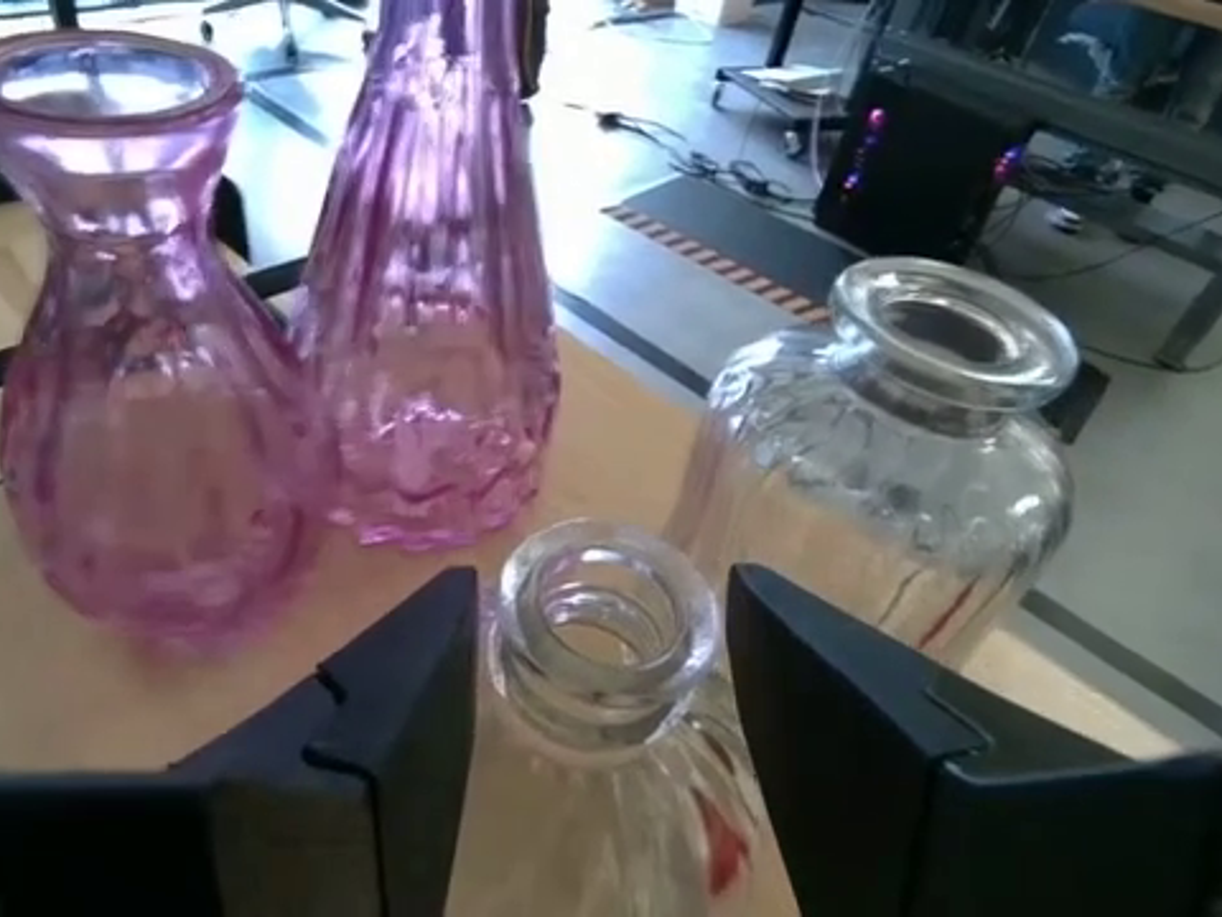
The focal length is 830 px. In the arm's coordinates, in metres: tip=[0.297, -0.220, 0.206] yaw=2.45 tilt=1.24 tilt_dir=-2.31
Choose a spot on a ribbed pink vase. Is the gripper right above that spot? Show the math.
Ribbed pink vase: pixel (423, 322)
Going straight down, the gripper lands at: (607, 598)
Gap right in the image ≈ -0.032 m
Gap up in the image ≈ 0.081 m
Image right, in the arm's axes = (cos(yaw), sin(yaw)) = (cos(2.45), sin(2.45)) = (-0.770, 0.638)
Image up, in the arm's axes = (-sin(yaw), cos(yaw)) = (-0.638, -0.770)
Move = gap right × image right + gap up × image up = -0.032 × (-0.770, 0.638) + 0.081 × (-0.638, -0.770) = (-0.027, -0.083) m
New position = tip + move = (0.297, -0.220) + (-0.027, -0.083) = (0.270, -0.303) m
Length of the move = √((-0.027)² + (-0.083)²) = 0.087 m
Lined up (within 0.02 m)? 0.087 ≥ 0.02, so no
